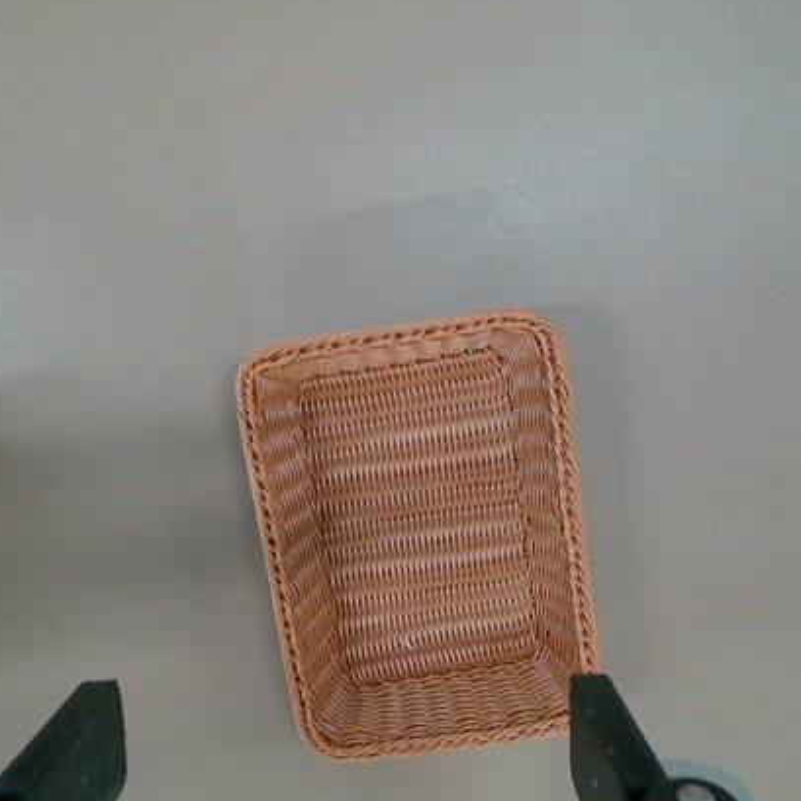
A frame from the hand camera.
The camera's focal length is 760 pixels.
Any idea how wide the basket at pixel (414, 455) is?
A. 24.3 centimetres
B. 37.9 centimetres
A
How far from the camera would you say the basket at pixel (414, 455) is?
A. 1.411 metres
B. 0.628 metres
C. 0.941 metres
B
